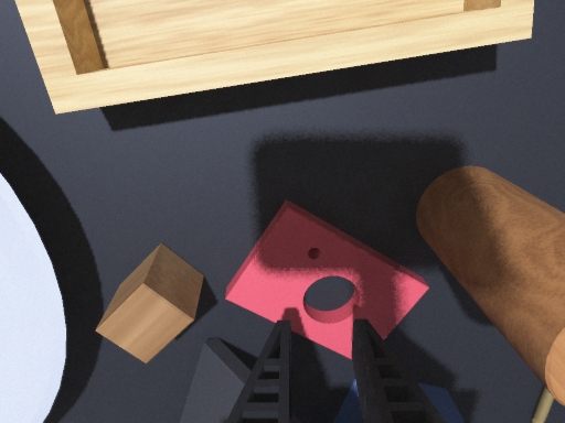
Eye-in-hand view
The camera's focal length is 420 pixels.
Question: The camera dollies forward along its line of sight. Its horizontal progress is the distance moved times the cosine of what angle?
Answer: 67 degrees

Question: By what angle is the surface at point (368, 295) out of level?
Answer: 0 degrees

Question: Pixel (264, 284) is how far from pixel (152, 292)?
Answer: 0.044 m

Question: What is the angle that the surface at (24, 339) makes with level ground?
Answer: 40 degrees

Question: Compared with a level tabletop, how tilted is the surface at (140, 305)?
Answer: 0 degrees

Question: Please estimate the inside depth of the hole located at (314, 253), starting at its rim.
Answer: 0.006 m

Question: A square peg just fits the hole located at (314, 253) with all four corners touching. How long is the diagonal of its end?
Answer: 0.005 m

